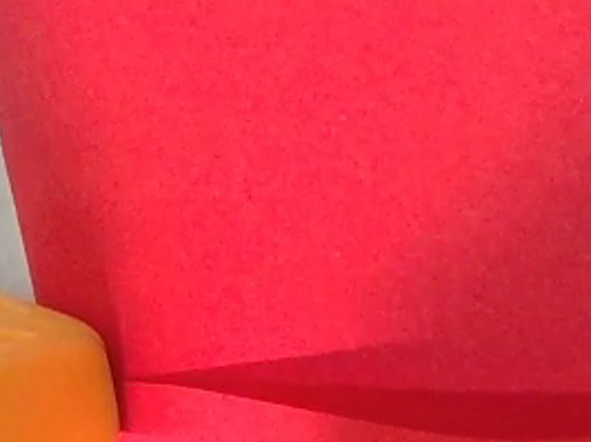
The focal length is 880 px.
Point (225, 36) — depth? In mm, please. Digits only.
94
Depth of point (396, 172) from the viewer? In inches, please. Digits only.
3.2
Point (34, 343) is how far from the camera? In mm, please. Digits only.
98
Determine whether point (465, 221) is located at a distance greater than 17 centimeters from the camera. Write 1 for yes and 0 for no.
0
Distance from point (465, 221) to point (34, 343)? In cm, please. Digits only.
5.1
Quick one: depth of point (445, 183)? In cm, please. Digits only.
7.8
